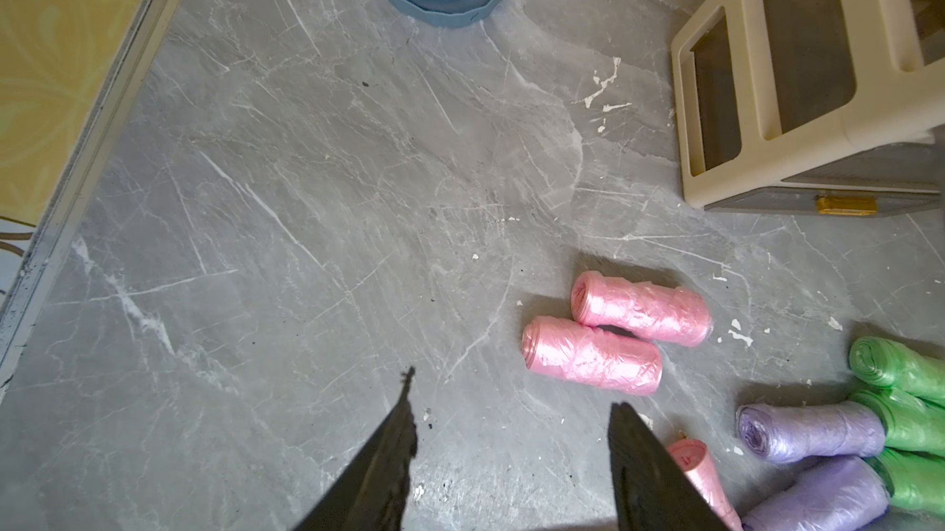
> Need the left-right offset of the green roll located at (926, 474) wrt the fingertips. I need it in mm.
331 mm right
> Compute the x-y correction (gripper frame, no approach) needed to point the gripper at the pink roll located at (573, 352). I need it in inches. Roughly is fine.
2 in right; 4 in down
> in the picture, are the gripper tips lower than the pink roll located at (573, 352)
yes
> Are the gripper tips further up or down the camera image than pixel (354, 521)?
up
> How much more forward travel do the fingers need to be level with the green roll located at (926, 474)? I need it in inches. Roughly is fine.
4 in
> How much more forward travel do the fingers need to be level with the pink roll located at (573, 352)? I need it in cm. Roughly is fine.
12 cm
